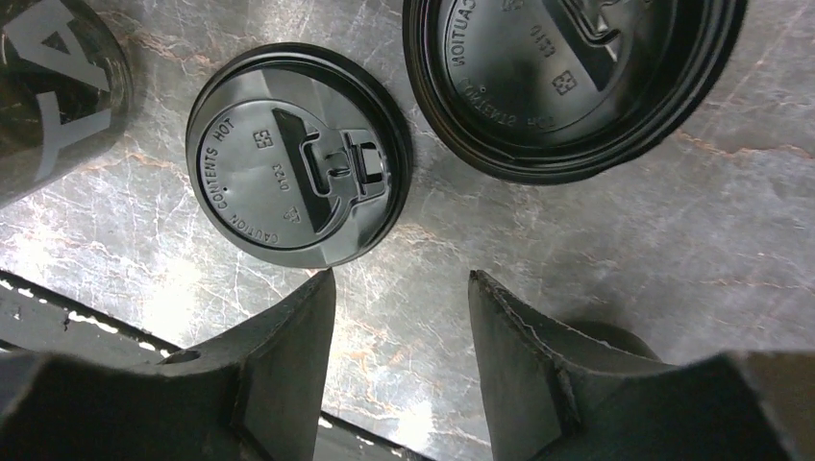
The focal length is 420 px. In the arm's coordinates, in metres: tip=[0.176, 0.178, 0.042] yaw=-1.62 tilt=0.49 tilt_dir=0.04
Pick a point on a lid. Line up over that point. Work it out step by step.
Lid: pixel (298, 134)
Where the gripper would land: (405, 237)
Error right in the picture ≈ -0.037 m
Error up in the picture ≈ 0.047 m
Picture right, in the arm's axes = (cos(yaw), sin(yaw)) = (cos(-1.62), sin(-1.62)) = (-0.049, -0.999)
Picture up, in the arm's axes = (-sin(yaw), cos(yaw)) = (0.999, -0.049)
Move = error right × picture right + error up × picture up = -0.037 × (-0.049, -0.999) + 0.047 × (0.999, -0.049) = (0.049, 0.035) m
Goal = tip + move = (0.176, 0.178) + (0.049, 0.035) = (0.225, 0.213) m
Distance to move = √(0.049² + 0.035²) = 0.060 m
Lined up before the move (within 0.02 m)? 0.060 ≥ 0.02, so no
